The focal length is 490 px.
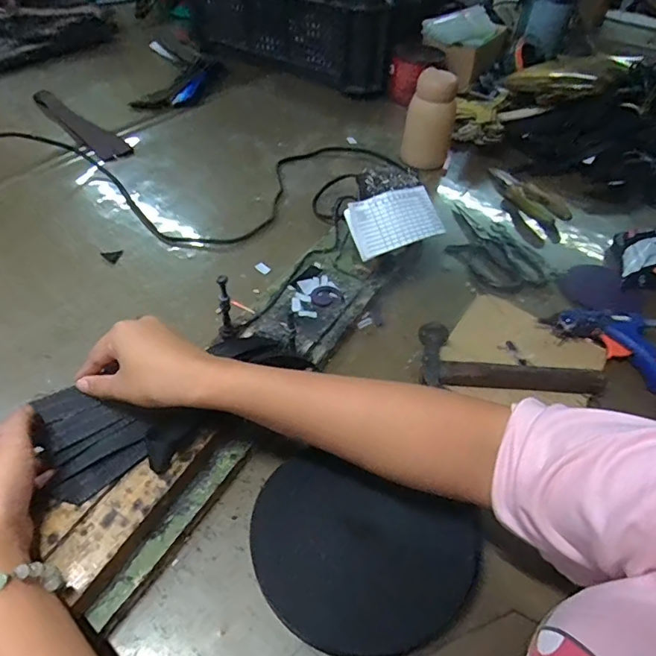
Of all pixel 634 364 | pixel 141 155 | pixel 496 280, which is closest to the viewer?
pixel 634 364

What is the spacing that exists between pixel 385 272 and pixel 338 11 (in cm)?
61.6

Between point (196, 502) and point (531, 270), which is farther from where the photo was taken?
point (531, 270)

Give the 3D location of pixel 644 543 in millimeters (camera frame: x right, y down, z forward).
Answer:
(161, 110, 248)

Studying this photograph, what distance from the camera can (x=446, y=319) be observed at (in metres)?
0.580

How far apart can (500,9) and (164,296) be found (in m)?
1.150

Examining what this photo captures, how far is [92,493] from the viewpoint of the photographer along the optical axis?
0.368 m

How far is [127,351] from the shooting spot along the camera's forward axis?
1.198 feet

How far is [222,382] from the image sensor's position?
0.356 meters

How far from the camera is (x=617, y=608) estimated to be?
0.810 ft

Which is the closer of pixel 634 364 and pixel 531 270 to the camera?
pixel 634 364

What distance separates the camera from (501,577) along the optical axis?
380 mm

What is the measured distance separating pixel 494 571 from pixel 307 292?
13.17 inches

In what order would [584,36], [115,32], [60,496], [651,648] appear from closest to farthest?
[651,648] < [60,496] < [584,36] < [115,32]

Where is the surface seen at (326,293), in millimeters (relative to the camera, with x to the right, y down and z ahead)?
(-1, -40, 566)

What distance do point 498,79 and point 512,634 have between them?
1009mm

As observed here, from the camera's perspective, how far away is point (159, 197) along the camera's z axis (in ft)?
2.371

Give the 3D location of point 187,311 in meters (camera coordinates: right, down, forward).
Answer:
(-0.163, -0.019, 0.563)

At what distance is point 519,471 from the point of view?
0.992 feet

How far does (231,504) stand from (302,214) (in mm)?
424

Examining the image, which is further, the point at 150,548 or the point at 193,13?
the point at 193,13

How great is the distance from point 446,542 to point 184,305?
37.6cm

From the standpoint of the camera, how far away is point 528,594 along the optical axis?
373 mm
